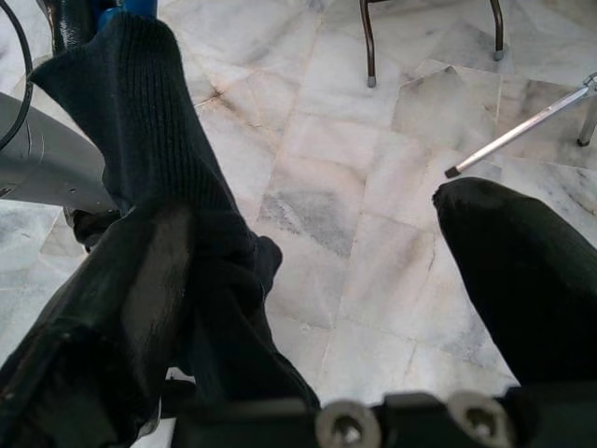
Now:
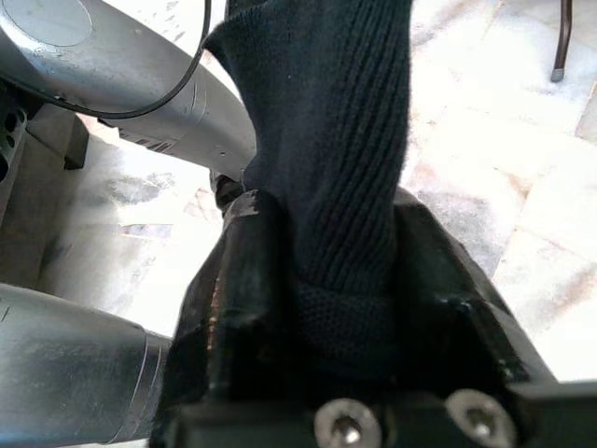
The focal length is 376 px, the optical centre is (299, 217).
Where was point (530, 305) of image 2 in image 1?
[380, 273]
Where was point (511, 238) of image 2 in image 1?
[359, 221]
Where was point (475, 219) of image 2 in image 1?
[328, 210]
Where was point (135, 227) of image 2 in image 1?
out of view
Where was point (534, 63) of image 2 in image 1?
[353, 72]
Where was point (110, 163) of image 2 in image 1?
out of view
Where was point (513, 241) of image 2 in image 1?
[360, 223]
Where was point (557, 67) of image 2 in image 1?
[370, 75]
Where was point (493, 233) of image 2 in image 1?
[345, 219]
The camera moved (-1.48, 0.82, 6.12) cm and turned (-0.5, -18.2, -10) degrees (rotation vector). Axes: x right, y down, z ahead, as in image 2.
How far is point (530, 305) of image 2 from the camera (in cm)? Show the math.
Match in image 1: (380, 273)
Lens distortion: small
With the camera's turn undone = (380, 273) rotated by (0.5, 18.2, 10) degrees = (505, 303)
Disparity in x = 505 - 530 = -25 px
Pixels from centre = 505 - 299 = 206 px
Depth = (focal length * move right - pixels from centre * move ahead) / disparity = (376 * (-1.48) - 206 * 6.12) / (-25) = (-556.48 - 1260.72) / (-25) = -1817.2 / (-25) = 72.7 cm
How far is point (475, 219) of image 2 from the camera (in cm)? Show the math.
Match in image 1: (328, 210)
Lens distortion: small
With the camera's turn undone = (328, 210) rotated by (0.5, 18.2, 10) degrees = (456, 223)
Disparity in x = 456 - 475 = -19 px
Pixels from centre = 456 - 299 = 157 px
Depth = (focal length * move right - pixels from centre * move ahead) / disparity = (376 * (-1.48) - 157 * 6.12) / (-19) = (-556.48 - 960.84) / (-19) = -1517.32 / (-19) = 79.9 cm
